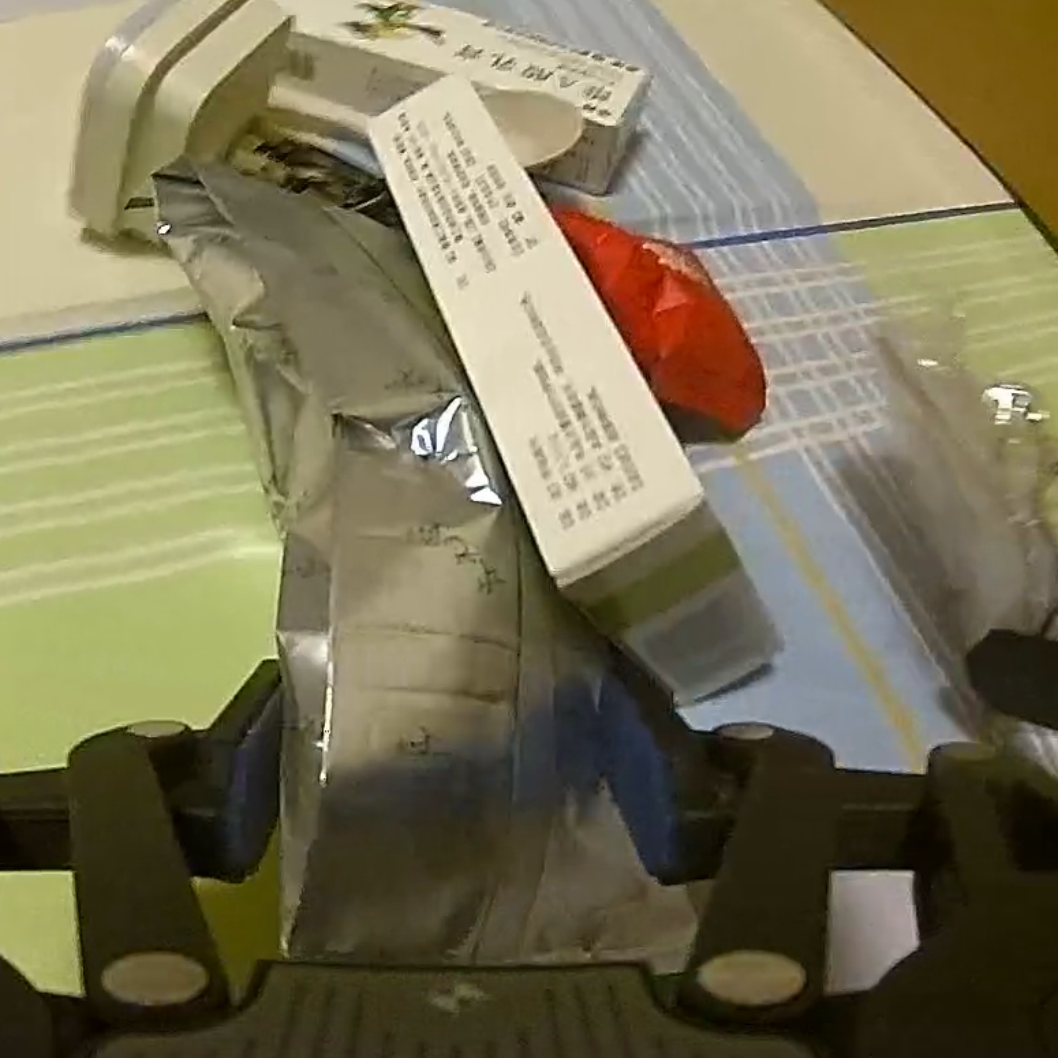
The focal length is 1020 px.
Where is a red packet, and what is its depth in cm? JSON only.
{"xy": [662, 325], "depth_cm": 22.4}
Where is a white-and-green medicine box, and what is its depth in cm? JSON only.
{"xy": [559, 339], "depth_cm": 15.8}
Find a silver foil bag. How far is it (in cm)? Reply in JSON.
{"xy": [434, 554], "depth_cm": 13.7}
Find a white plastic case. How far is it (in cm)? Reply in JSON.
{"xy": [174, 104], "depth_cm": 21.7}
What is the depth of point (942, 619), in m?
0.21
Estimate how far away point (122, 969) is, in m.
0.06
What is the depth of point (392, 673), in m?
0.12
